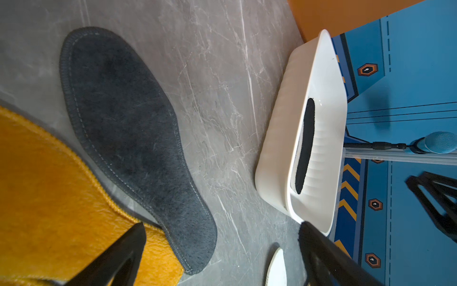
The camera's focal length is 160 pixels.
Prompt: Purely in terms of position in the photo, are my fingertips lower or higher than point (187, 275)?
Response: The fingertips are higher in the photo.

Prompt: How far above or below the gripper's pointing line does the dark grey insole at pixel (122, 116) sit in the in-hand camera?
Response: That's 41 mm up, gripper frame.

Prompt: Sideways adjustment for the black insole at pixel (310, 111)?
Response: For the black insole at pixel (310, 111): 228 mm right.

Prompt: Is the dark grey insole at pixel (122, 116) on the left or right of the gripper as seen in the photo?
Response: Pretty sure it's left.

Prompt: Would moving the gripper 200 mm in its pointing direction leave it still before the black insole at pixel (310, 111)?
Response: yes

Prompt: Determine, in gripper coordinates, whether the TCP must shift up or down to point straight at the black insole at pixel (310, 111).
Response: To aim directly at the black insole at pixel (310, 111), the end effector must shift, in its own frame, down.

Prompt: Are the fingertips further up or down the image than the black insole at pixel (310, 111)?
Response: The fingertips are further down in the image.

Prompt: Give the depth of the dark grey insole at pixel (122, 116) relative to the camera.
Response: The dark grey insole at pixel (122, 116) sits about 145 mm away.

